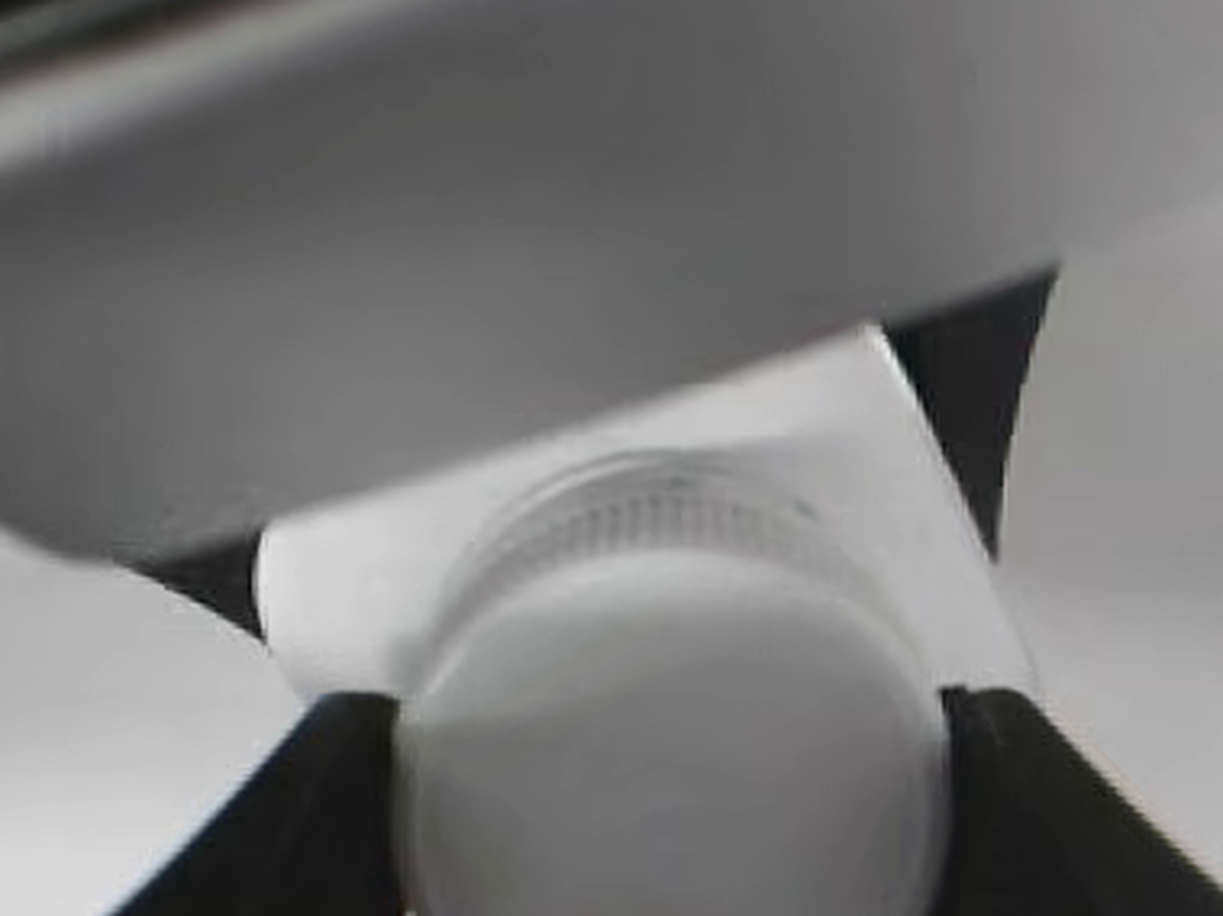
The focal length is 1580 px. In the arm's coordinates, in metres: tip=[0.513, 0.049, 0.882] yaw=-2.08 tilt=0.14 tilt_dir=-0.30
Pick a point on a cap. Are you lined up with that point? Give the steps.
Cap: at (666, 814)
Spot straight below the gripper: (672, 812)
Error right in the image ≈ 0.000 m
Error up in the image ≈ 0.006 m
Image right, in the arm's axes = (cos(yaw), sin(yaw)) = (cos(-2.08), sin(-2.08)) = (-0.487, -0.873)
Image up, in the arm's axes = (-sin(yaw), cos(yaw)) = (0.873, -0.487)
Move = error right * image right + error up * image up = 0.000 * (-0.487, -0.873) + 0.006 * (0.873, -0.487) = (0.005, -0.003) m
New position = tip + move = (0.513, 0.049) + (0.005, -0.003) = (0.518, 0.046) m
Distance to move = sqrt(0.005^2 + (-0.003)^2) = 0.006 m
Lined up (within 0.02 m)? 0.006 < 0.02, so yes
